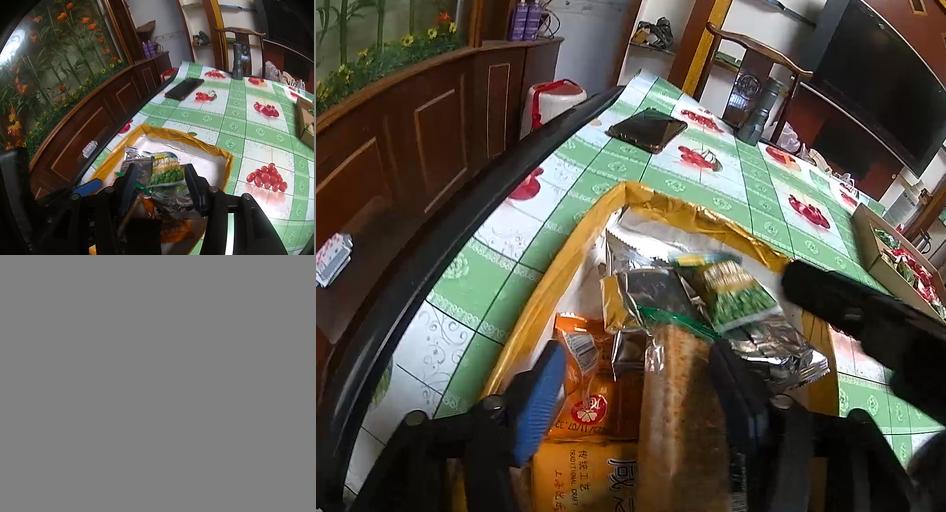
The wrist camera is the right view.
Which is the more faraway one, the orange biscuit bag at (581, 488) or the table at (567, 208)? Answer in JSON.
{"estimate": "table"}
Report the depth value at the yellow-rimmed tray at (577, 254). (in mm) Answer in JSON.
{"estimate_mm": 162}
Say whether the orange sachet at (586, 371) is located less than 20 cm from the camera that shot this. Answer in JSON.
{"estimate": true}
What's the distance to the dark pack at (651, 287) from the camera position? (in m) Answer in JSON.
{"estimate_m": 0.164}
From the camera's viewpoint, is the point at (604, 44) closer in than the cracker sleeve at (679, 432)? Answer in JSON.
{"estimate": false}
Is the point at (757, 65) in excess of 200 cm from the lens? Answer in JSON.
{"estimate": false}
